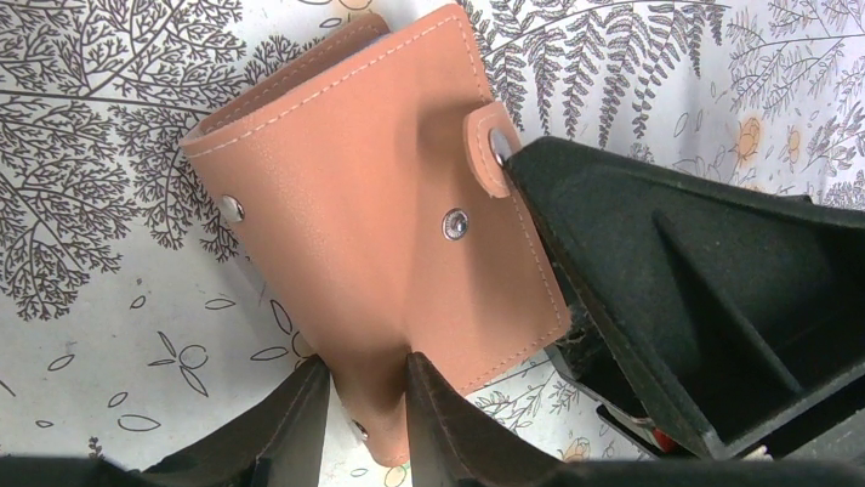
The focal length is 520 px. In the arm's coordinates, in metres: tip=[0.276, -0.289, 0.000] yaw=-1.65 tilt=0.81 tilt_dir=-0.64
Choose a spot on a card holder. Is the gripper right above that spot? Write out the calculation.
Card holder: at (343, 160)
Going straight down, the gripper lands at: (366, 362)
Offset right in the image ≈ -0.012 m
Offset up in the image ≈ 0.055 m
Image right, in the arm's axes = (cos(yaw), sin(yaw)) = (cos(-1.65), sin(-1.65)) = (-0.079, -0.997)
Image up, in the arm's axes = (-sin(yaw), cos(yaw)) = (0.997, -0.079)
Move = offset right × image right + offset up × image up = -0.012 × (-0.079, -0.997) + 0.055 × (0.997, -0.079) = (0.056, 0.008) m
Goal = tip + move = (0.276, -0.289) + (0.056, 0.008) = (0.332, -0.281) m
Distance to move = √(0.056² + 0.008²) = 0.057 m
Lined up (within 0.02 m)? 0.057 ≥ 0.02, so no
